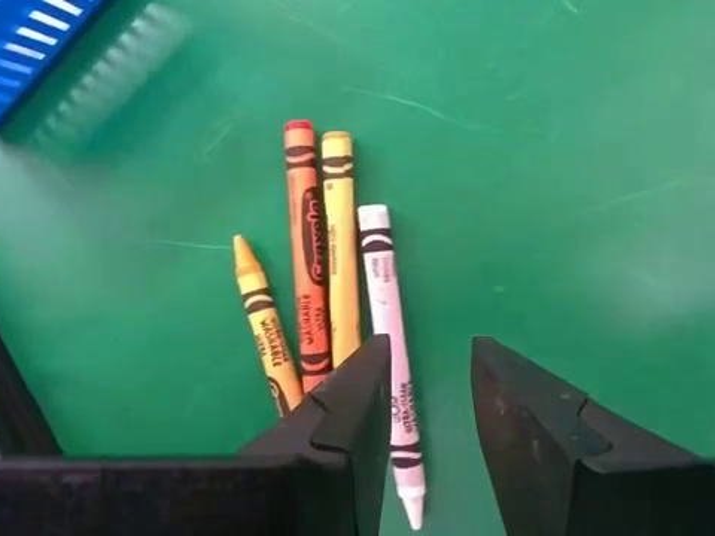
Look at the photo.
Query: Compute the depth of the spot at x=32, y=265 in camera coordinates. Measure in millimeters. Roughly is fine. Digits only.
Result: 188
Query: Looking at this photo, what's the depth of the spot at x=671, y=402 in millimeters? Roughly is fine. Digits only.
Result: 118
Query: Which of the spot at x=559, y=55 and the spot at x=67, y=110 is at the greater distance from the camera?
Result: spot at x=67, y=110
Query: What is the depth value of the spot at x=195, y=230 in millimeters? Roughly is fine. Digits only.
Result: 164
